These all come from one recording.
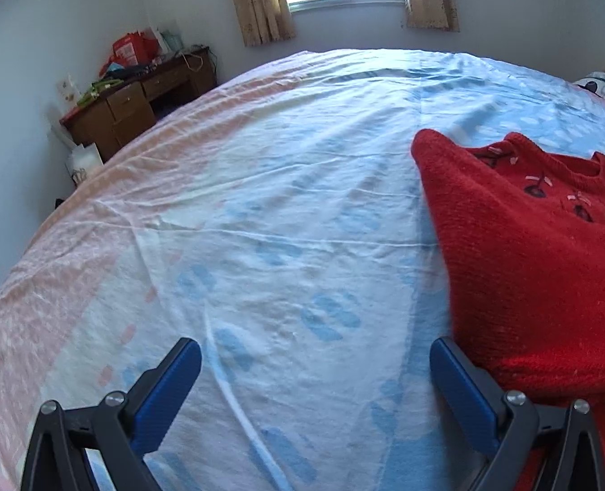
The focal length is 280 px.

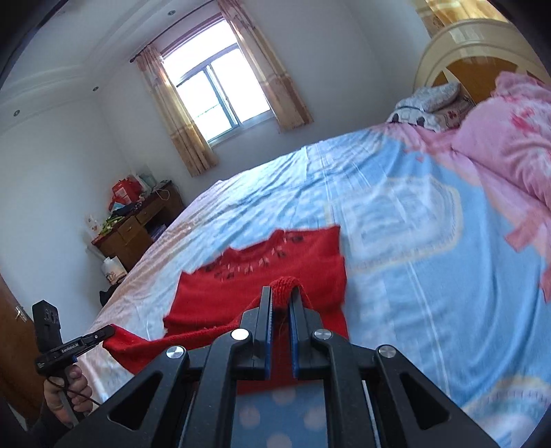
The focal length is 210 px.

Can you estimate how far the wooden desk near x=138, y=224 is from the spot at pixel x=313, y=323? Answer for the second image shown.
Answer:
My estimate is 2.260 m.
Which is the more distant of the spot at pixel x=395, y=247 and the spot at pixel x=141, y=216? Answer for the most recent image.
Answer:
The spot at pixel x=141, y=216 is the more distant one.
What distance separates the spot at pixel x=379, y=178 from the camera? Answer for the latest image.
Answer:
The spot at pixel x=379, y=178 sits about 0.541 m away.
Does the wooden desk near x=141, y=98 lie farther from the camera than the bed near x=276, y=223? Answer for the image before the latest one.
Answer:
Yes
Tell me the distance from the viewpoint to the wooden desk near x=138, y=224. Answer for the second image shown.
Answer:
The camera is 1.829 m from the wooden desk near x=138, y=224.
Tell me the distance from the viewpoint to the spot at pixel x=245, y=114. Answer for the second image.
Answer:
It's about 2.017 m away.
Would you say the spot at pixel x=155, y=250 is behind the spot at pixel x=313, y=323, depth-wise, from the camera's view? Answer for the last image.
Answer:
Yes
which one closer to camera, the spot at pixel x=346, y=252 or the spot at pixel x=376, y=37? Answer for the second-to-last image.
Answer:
The spot at pixel x=346, y=252 sits closer.
